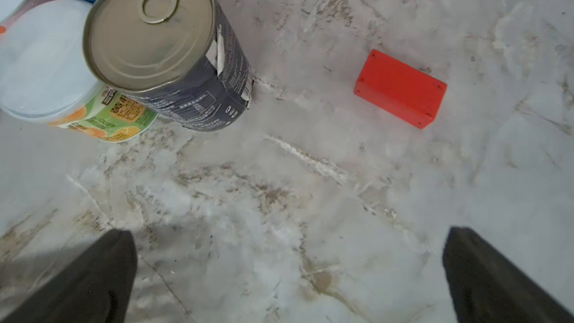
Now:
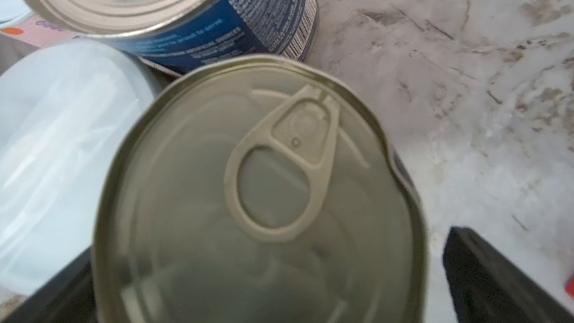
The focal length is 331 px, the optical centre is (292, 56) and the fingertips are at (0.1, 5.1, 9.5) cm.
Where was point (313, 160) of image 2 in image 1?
out of view
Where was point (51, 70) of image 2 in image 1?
[41, 15]
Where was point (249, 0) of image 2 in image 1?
out of view
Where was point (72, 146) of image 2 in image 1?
[61, 43]
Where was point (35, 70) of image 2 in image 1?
[29, 22]
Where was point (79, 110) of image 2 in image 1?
[61, 28]
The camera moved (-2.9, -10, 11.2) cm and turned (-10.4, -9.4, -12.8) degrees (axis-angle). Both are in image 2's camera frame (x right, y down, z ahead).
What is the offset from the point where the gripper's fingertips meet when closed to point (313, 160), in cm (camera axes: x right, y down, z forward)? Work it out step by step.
Match in image 1: out of view, so can't triangulate
Estimated depth ≈ 7.2 cm
Right of the camera ≈ 0.5 cm
Down from the camera ≈ 2.1 cm
From the fingertips = (right, down, depth) - fingertips = (0.5, 2.1, 7.2) - (0.1, 5.1, 9.5) = (0.4, -3.0, -2.3) cm
Would closing now pinch that exact spot? no
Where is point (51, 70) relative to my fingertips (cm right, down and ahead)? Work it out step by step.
Match in image 1: (41, 15)
Lens distortion: small
Corrected for the turn = (41, 15) rotated by (10.4, 9.4, 12.8) degrees = (128, -87)
Parallax in y = -87 - 70 = -157 px
Pixels from centre = -87 - 56 = -143 px
Depth = (focal length × move down - pixels from centre × move ahead) / parallax = (331 × (-10) - (-143) × 11.2) / (-157) = (-3310 - (-1601.6)) / (-157) = -1708.4 / (-157) = 10.9 cm
Right of the camera = (x - centre x) × depth / focal length = (51 - 292) × 10.9 / 331 = -7.9 cm
Down from the camera = (y - centre y) × depth / focal length = (70 - 56) × 10.9 / 331 = 0.5 cm
From the fingertips = (right, down, depth) - fingertips = (-7.9, 0.5, 10.9) - (0.1, 5.1, 9.5) = (-8.0, -4.6, 1.4) cm
Would closing now pinch that exact spot? no
